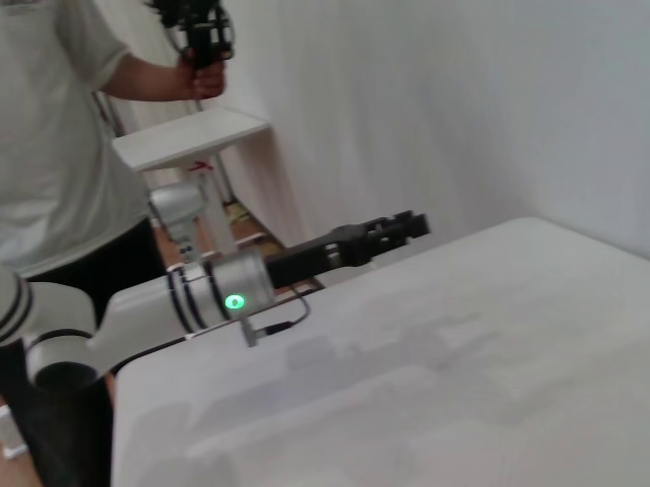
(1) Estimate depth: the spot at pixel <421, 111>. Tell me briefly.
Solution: The spot at pixel <421, 111> sits about 1107 mm away.
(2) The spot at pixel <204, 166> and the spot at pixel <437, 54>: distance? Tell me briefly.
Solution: Best guess: 1494 mm.
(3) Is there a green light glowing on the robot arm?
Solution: Yes, there is.
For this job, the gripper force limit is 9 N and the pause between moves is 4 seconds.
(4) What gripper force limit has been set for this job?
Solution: 9 N
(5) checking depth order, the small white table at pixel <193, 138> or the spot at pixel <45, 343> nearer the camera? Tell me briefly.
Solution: The spot at pixel <45, 343> is nearer.
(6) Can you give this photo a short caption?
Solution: A robot arm stretches out above a bare white tabletop.
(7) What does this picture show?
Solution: A white and silver robot arm with a black gripper reaches over an empty white table while a person stands behind it holding a black device.
